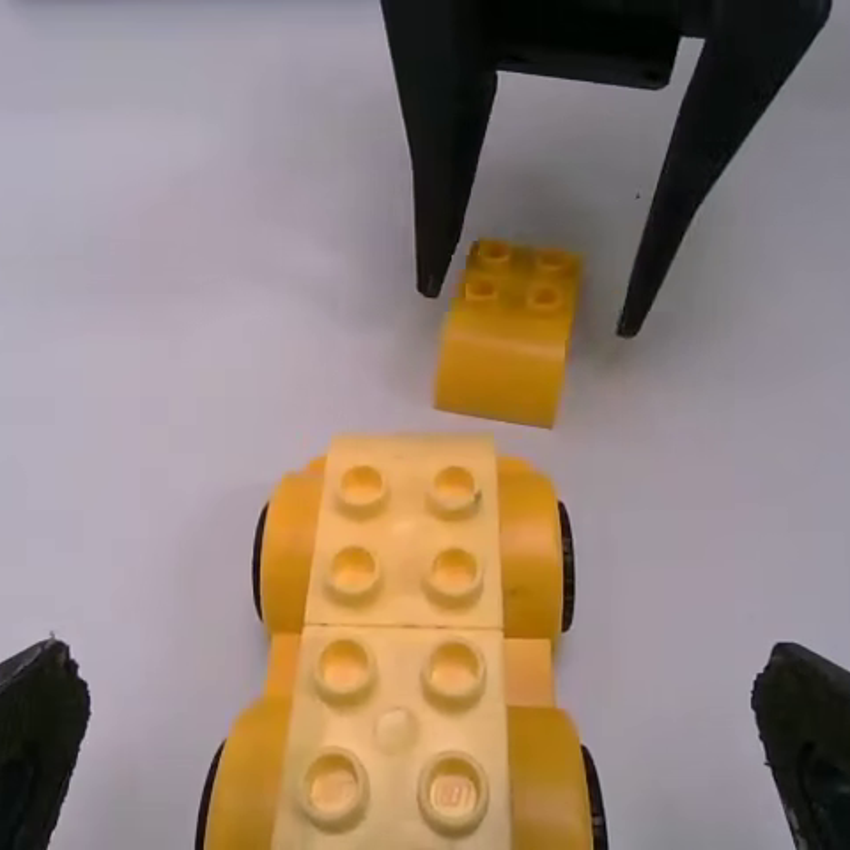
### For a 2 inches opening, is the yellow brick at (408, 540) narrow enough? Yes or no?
Yes

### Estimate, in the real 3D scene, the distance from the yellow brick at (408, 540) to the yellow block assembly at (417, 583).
About 0.3 inches

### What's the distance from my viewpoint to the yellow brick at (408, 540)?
About 4.7 inches

